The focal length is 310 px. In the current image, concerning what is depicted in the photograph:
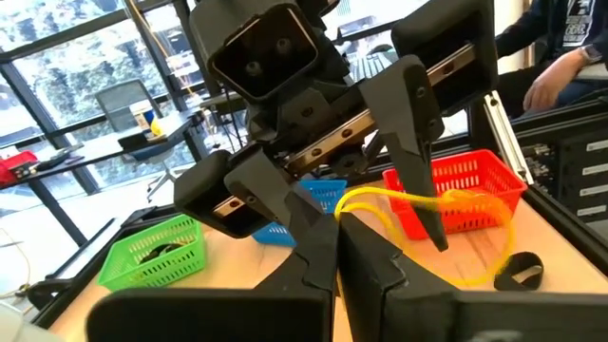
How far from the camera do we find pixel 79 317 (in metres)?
0.47

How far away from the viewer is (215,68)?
5.70 inches

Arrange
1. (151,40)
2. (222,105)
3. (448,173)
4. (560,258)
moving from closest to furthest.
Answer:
(560,258)
(448,173)
(222,105)
(151,40)

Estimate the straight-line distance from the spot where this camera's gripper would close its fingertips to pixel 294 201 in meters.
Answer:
0.05

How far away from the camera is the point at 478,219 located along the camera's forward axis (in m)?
0.38

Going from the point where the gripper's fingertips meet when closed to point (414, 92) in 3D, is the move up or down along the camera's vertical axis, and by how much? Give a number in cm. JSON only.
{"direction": "up", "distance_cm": 5.7}

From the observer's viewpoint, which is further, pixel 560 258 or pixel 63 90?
pixel 63 90

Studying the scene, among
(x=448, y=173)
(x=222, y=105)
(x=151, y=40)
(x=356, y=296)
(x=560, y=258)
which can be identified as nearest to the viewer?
(x=356, y=296)

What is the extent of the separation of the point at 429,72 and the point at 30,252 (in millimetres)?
3728

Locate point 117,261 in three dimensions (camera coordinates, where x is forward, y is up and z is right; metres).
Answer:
(0.497, -0.143, -0.309)

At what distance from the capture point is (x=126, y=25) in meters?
2.91

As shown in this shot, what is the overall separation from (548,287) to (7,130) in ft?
15.20

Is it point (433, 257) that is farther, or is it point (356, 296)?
point (433, 257)

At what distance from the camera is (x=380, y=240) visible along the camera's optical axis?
8.2cm

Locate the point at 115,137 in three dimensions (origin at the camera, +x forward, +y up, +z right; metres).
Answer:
(2.135, 0.257, -1.340)

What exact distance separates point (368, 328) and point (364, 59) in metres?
1.23

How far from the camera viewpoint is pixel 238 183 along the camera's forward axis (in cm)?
16.2

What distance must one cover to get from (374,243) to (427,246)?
0.34 meters

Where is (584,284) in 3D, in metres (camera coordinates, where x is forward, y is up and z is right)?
(0.288, -0.104, 0.262)

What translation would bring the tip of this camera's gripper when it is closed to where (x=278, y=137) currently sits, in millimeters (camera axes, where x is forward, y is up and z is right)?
(64, 40, -26)

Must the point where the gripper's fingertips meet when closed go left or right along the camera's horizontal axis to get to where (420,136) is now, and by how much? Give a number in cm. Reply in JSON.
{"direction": "right", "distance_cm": 4.8}

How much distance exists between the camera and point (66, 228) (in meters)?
2.51

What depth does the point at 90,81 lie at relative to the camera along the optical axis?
3111 mm

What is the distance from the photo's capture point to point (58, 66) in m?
3.05

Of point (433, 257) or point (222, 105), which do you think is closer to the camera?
point (433, 257)

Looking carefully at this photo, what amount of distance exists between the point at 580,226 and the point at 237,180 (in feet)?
1.29

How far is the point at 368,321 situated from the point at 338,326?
0.944 feet
